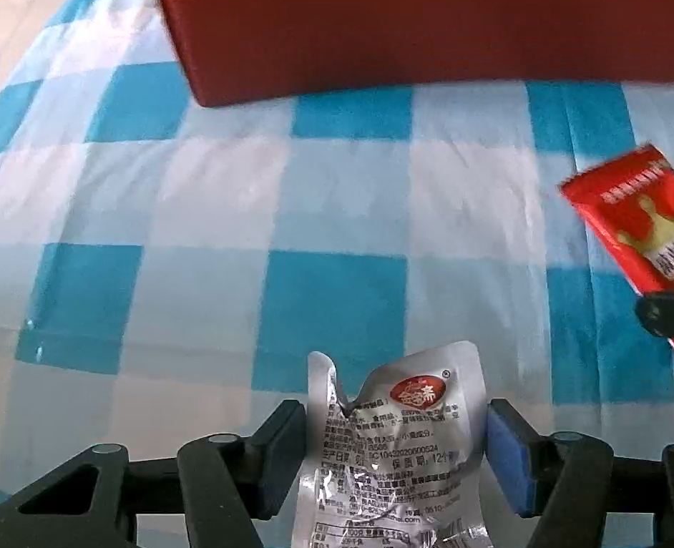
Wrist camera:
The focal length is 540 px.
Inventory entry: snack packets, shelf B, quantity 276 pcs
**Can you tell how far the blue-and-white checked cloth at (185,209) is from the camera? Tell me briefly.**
Somewhere near 225 millimeters.

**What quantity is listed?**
276 pcs

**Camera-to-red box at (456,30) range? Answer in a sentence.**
The camera is 212 millimeters from the red box at (456,30).

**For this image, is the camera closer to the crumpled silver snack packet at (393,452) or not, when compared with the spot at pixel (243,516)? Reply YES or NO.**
NO

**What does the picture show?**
A black gripper holds a silver packet with printed text over a blue-and-white checked cloth, with a red packet and a dark red box-like object nearby.

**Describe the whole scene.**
A surface is covered with a blue-and-white checked cloth, and a dark red box-like object sits at the top of the view. At the bottom, black gripper jaws are on either side of a shiny silver packet covered in small print. A small red packet lies at the right edge, partly hidden by a dark object.

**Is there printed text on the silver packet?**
Yes, the silver packet has lots of small printed text.

